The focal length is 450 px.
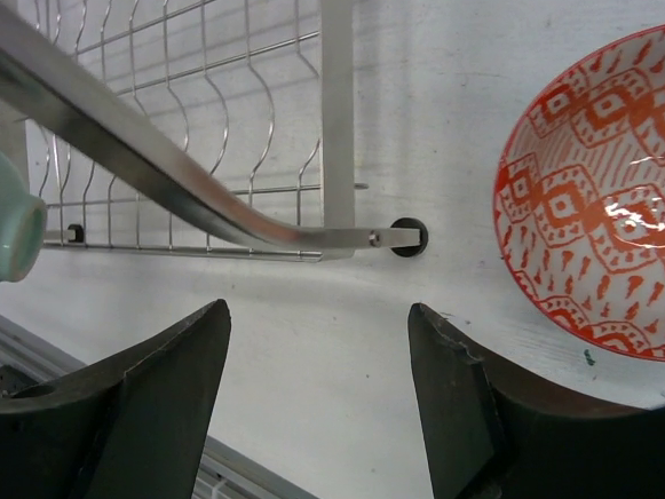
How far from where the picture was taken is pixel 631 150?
19.6 cm

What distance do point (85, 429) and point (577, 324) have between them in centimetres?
17.2

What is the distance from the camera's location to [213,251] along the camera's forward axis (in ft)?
1.185

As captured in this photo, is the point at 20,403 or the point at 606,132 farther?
the point at 606,132

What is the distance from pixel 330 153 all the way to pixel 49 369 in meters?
0.508

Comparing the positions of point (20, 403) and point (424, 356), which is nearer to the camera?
point (20, 403)

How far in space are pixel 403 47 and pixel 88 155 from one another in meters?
0.208

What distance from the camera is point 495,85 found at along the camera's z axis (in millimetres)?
239

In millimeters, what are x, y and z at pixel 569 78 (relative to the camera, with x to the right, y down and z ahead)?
(90, -65, 170)

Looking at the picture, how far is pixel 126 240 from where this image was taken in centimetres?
43.2

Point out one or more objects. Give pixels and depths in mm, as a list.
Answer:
- red-patterned bowl [611,246]: 201 mm

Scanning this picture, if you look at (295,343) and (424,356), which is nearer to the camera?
(424,356)

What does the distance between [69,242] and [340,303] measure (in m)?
0.351

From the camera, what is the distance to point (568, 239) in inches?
8.09

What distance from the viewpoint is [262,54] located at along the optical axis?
0.328 m

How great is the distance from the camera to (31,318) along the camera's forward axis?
0.556 meters

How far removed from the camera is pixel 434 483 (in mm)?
111

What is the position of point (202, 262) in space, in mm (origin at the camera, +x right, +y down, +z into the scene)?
(-108, 11, 373)
